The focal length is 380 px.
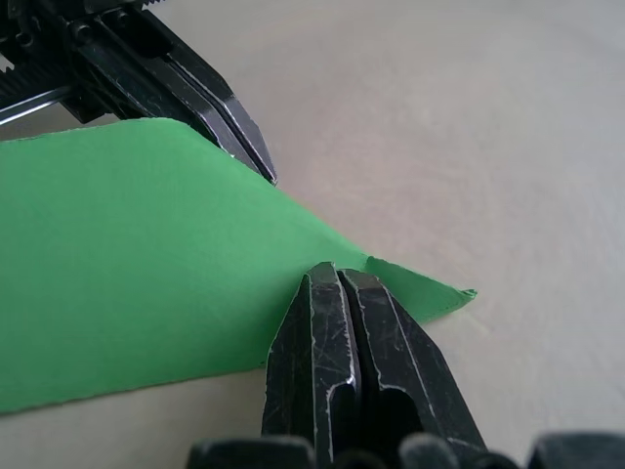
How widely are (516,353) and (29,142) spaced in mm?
134

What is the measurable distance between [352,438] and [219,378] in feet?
0.153

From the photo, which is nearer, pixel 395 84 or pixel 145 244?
pixel 145 244

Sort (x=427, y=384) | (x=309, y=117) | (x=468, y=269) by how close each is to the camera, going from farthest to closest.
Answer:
(x=309, y=117), (x=468, y=269), (x=427, y=384)

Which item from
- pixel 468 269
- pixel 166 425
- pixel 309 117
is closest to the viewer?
pixel 166 425

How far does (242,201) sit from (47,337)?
0.056 metres

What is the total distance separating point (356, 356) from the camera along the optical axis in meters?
0.062

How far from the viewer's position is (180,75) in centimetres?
11.0

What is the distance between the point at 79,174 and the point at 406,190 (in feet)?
0.321

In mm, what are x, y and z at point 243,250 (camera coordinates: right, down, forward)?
(-18, 5, 99)

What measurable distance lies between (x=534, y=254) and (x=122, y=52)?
0.135 metres

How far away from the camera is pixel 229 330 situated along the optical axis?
9.6cm

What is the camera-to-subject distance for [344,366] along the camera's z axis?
59 mm

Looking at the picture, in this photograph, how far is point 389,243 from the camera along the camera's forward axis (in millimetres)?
119

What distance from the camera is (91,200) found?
0.316ft

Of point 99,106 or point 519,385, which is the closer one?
point 519,385

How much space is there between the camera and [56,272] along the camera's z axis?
0.300ft

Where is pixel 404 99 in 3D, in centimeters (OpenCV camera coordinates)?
(3.8, -5.5, 15.9)

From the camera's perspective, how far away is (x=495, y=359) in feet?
0.314

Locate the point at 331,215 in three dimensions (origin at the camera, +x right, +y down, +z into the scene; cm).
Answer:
(0.6, -0.5, 12.7)

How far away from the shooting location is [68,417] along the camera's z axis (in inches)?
3.50

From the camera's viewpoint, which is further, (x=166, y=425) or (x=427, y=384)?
(x=166, y=425)

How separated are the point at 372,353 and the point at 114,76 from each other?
4.04 inches
